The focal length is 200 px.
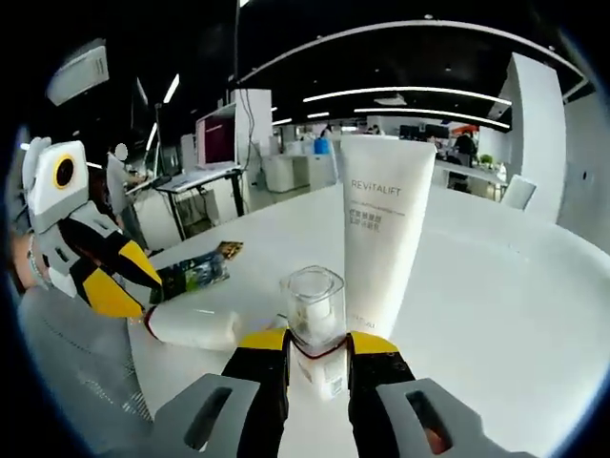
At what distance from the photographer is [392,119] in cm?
418.4

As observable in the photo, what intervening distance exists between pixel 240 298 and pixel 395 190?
243 mm

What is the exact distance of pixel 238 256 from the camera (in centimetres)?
36.2

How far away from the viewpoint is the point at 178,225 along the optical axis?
1.286m

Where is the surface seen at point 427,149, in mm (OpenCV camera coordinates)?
(54, -44, 81)

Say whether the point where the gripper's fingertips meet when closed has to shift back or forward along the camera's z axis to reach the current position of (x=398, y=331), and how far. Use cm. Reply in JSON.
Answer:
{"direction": "forward", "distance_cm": 6.8}

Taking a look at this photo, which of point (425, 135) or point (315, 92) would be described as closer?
point (425, 135)

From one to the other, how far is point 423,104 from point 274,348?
17.644 ft

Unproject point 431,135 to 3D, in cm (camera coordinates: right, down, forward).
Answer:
(255.4, -232.6, 359.2)

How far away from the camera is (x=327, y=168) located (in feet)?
9.273

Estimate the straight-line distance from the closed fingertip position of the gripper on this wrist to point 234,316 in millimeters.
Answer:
116

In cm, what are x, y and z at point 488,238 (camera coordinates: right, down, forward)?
(42.4, -0.3, 36.9)

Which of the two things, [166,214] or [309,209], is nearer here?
[309,209]

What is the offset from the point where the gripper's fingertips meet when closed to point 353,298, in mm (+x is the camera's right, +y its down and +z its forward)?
(14, -13, 11)

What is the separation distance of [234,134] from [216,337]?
651 millimetres

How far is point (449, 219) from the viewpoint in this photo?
47.6 centimetres

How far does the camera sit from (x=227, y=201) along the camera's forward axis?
1850mm

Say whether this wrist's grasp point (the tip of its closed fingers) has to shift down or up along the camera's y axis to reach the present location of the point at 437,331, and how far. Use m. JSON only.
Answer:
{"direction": "down", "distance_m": 0.050}

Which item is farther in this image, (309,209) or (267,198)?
(267,198)

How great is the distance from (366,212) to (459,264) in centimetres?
29.3

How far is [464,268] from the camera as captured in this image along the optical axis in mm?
281

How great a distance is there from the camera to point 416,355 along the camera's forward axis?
0.534 ft

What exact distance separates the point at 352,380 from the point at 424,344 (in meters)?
0.158

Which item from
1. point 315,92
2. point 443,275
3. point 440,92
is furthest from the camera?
point 315,92

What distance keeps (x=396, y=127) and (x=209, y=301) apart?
5299mm

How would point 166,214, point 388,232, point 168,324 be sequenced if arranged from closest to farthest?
point 388,232, point 168,324, point 166,214

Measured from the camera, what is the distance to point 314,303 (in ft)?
0.290
